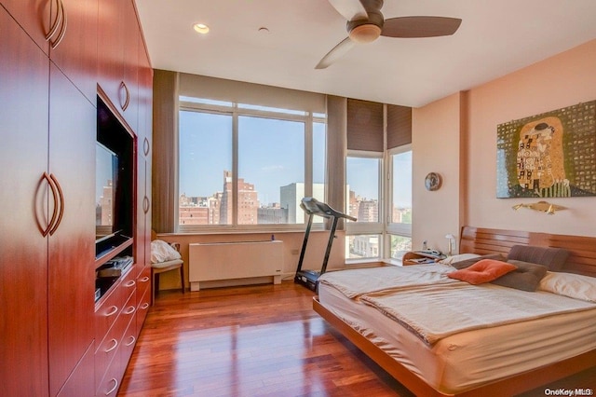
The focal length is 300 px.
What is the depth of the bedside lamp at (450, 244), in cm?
410.5
